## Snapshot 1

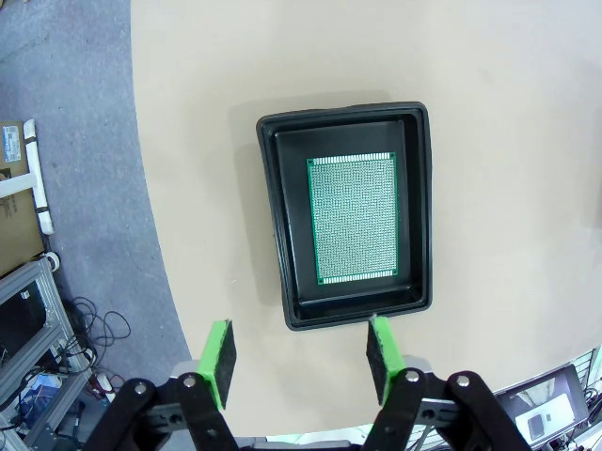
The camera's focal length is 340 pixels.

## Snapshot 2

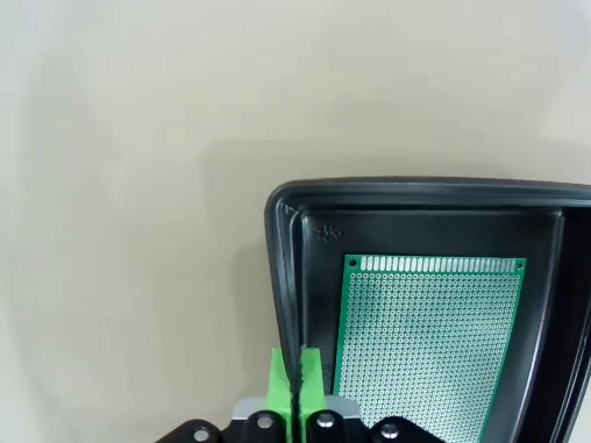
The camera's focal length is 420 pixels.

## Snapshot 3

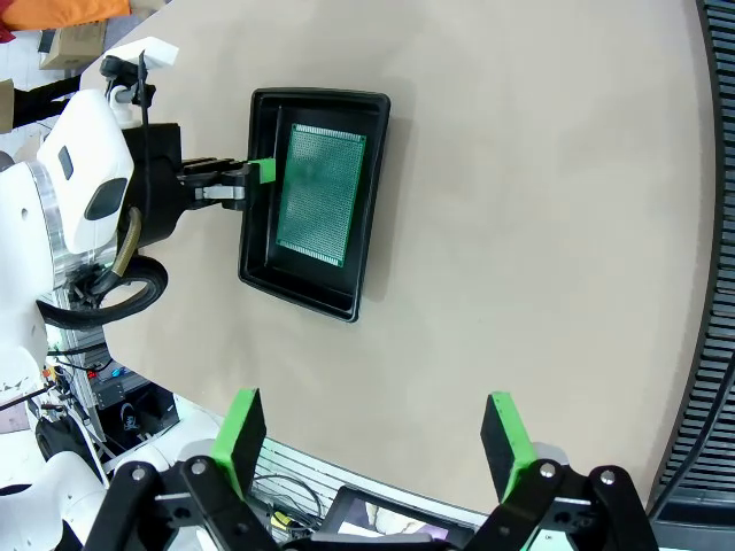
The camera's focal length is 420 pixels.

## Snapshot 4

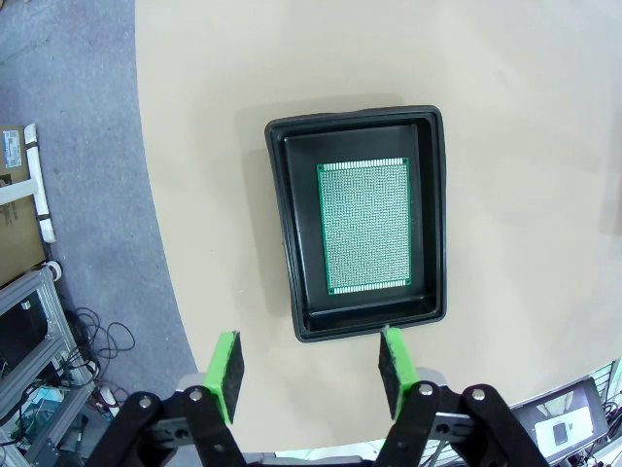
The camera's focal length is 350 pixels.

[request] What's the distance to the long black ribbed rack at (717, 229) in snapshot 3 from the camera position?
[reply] about 7.8 inches
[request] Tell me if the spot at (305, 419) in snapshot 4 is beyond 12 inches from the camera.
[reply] yep
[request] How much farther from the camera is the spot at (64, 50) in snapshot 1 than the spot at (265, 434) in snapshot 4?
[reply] 22.4 inches
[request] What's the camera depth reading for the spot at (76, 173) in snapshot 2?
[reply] about 6.0 inches
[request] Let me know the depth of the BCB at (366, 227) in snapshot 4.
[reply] about 11.9 inches
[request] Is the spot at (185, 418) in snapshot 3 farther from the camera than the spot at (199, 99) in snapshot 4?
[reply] yep
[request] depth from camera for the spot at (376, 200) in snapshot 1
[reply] about 11.8 inches
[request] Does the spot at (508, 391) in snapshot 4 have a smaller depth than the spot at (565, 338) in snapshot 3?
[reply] nope
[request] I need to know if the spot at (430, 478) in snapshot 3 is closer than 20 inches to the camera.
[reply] yep
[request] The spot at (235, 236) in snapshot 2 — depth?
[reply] about 6.2 inches
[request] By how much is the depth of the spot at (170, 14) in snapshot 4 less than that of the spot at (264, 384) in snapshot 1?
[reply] 4.6 inches
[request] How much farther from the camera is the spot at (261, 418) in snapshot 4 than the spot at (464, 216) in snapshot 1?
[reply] 2.3 inches
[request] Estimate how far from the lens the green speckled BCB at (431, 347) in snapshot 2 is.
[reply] about 6.5 inches
